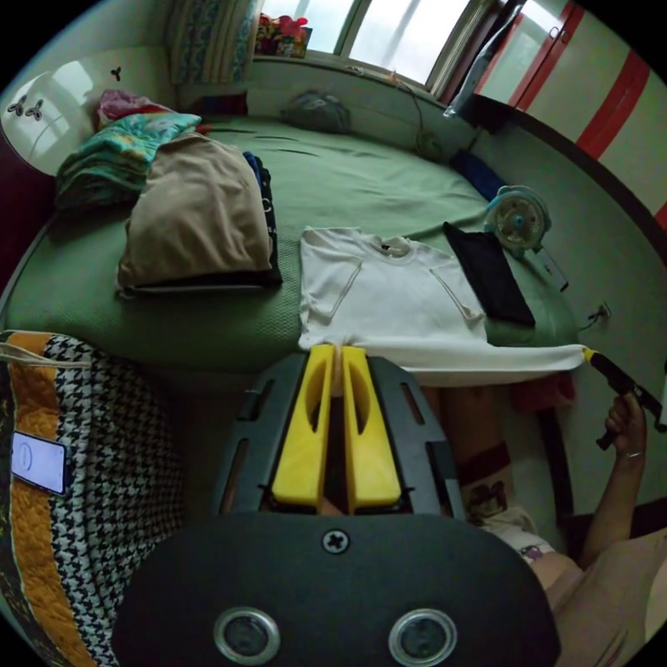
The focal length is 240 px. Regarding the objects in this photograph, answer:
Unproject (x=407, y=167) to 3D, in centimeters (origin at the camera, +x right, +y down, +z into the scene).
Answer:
(48.3, -113.0, 136.1)

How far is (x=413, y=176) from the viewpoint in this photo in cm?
127.6

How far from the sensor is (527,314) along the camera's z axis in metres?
0.821

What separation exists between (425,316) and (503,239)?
3.113ft

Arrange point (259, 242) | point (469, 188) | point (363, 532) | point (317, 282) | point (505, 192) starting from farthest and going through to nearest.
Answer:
point (469, 188) > point (505, 192) > point (317, 282) > point (259, 242) > point (363, 532)

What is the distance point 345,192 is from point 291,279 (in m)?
0.545

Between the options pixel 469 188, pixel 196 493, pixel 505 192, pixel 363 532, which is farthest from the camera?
pixel 469 188

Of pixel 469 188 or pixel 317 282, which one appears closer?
pixel 317 282

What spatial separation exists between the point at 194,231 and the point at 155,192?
13.2cm

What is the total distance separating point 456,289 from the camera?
75.4 centimetres

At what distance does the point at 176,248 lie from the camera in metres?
0.387

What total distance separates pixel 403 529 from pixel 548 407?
6.022 ft

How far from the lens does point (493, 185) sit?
1504 mm

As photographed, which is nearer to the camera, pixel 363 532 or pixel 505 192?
pixel 363 532

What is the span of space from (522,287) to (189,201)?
1335 mm

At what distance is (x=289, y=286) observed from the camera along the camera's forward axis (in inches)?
23.48

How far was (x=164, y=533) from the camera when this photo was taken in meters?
0.475

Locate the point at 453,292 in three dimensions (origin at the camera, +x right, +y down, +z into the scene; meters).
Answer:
(0.403, -0.147, 0.742)

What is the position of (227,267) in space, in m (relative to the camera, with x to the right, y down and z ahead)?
(-0.219, -0.141, 0.464)

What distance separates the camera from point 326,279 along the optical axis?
62.8cm

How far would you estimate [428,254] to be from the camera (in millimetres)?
813

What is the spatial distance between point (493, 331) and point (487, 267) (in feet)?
1.026
